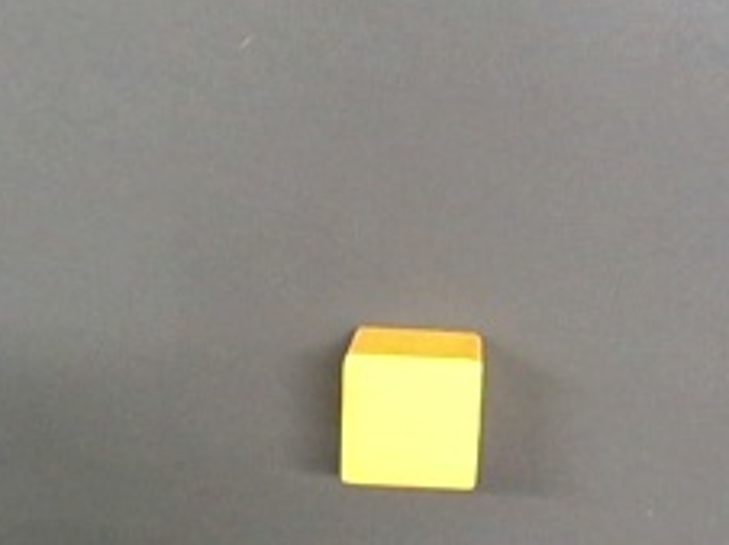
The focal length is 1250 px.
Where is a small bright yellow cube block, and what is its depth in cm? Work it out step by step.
Location: (411, 382)
Endpoints: (344, 405), (480, 411)
Span in the image = √((480 - 344)² + (411 - 405)²) = 136 px
Physical span ≈ 5.0 cm
Depth = focal length · physical span / span in the image = 1250 · 5.0 / 136 = 46.0 cm
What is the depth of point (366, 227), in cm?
49.2
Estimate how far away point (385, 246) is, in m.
0.493
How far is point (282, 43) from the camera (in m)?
0.477
